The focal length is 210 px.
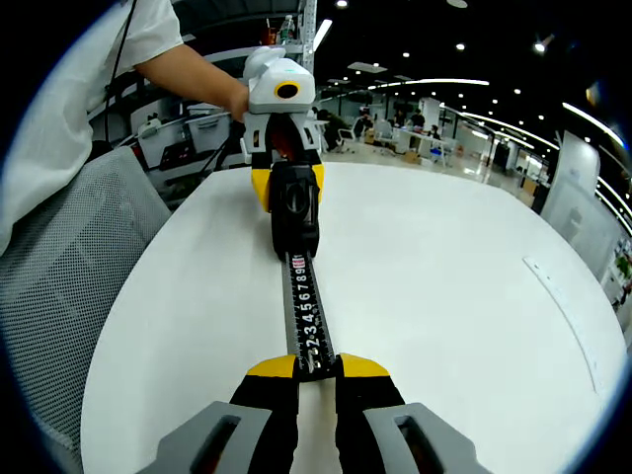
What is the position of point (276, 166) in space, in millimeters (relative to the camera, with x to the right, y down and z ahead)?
(-44, -88, 205)

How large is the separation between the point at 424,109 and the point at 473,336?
6.045 metres

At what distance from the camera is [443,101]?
12.288ft

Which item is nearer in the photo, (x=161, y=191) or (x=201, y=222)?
(x=201, y=222)

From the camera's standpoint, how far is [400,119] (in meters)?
4.463

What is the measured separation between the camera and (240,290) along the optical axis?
0.176 metres

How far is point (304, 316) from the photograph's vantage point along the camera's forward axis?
14.0 cm

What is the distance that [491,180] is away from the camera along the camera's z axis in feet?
10.858

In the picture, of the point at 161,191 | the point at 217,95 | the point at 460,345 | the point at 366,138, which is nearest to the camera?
the point at 460,345

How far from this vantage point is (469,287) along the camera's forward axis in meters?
0.178

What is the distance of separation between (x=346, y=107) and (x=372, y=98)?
79.9cm

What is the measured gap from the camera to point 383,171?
0.526 meters

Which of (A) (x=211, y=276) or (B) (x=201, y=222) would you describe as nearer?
(A) (x=211, y=276)

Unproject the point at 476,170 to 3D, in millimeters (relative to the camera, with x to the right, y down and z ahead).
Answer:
(3680, -1857, 3615)

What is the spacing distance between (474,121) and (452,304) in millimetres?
6114

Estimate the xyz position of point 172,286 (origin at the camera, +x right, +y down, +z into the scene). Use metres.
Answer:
(-0.148, 0.038, 0.171)

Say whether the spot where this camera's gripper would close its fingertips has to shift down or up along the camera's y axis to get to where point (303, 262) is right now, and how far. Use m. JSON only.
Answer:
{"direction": "up", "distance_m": 0.050}

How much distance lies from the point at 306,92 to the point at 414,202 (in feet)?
0.885

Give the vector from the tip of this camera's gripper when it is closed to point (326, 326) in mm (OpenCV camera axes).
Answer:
(1, -11, 6)

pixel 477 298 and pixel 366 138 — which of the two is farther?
pixel 366 138

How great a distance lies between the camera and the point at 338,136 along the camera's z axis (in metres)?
4.086

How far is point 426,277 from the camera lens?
0.192 m

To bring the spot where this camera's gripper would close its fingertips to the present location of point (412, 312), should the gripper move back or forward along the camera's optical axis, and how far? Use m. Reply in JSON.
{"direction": "forward", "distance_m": 0.034}

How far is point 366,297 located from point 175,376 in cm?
16.8

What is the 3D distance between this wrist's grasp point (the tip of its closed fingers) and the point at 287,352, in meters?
0.027

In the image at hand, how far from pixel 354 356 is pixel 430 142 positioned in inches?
204.64

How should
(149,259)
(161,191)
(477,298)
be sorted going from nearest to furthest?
(477,298) < (149,259) < (161,191)
